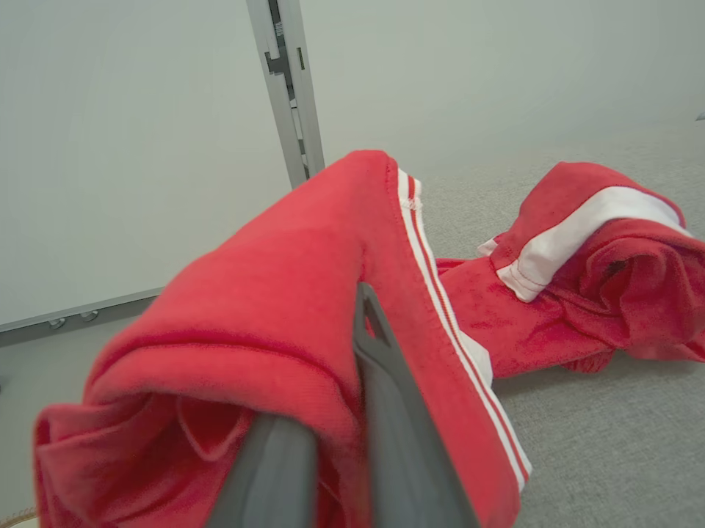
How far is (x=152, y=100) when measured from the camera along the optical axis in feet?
1.966

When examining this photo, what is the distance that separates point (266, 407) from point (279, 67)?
68.2 cm

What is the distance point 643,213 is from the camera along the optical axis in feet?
0.565

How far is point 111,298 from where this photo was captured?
2.613ft

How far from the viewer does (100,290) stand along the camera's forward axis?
30.67 inches

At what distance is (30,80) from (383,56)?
1.961 ft

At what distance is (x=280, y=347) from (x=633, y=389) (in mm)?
228

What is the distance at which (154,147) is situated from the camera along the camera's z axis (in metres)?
0.643

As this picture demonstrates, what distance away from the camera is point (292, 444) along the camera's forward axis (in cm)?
6.1

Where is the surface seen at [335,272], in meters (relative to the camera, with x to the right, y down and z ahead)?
(-0.005, 0.002, 0.098)

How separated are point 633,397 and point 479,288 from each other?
0.100m

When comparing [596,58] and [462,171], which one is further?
[596,58]

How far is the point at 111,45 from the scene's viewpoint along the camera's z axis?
0.543 meters

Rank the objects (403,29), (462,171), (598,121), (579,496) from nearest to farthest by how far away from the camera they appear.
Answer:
(579,496), (462,171), (403,29), (598,121)

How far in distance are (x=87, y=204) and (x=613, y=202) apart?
0.818m

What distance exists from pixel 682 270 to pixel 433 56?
63.2 cm

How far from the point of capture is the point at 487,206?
379mm

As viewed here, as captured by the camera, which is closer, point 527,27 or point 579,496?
point 579,496

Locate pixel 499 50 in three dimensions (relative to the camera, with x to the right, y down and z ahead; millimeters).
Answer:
(275, -401, 685)

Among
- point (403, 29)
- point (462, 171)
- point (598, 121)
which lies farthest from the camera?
point (598, 121)

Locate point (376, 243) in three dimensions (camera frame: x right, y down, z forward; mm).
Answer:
(9, -8, 137)

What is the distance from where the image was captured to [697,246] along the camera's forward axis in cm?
15.8

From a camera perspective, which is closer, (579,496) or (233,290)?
(233,290)
